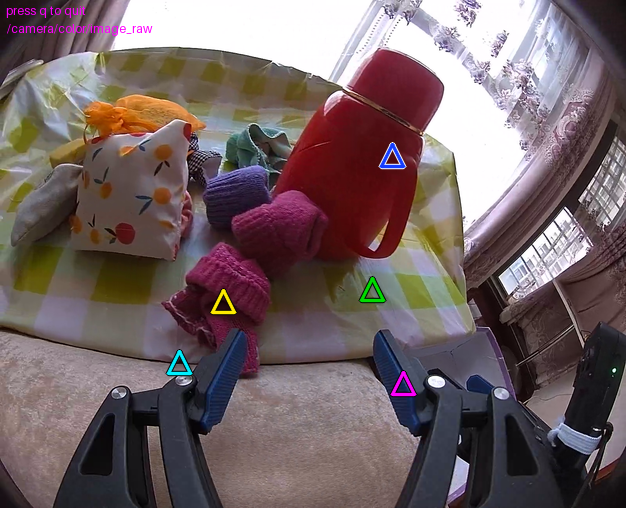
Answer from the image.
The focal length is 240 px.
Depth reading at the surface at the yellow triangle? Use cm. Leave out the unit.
15.7
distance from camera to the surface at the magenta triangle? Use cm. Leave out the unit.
7.7
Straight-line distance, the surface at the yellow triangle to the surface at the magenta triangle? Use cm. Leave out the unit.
12.4
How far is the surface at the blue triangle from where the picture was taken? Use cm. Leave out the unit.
17.8
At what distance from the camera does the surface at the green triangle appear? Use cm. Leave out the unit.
27.0
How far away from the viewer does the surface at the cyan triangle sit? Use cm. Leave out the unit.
14.7
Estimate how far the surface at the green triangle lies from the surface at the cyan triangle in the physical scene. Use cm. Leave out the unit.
21.2
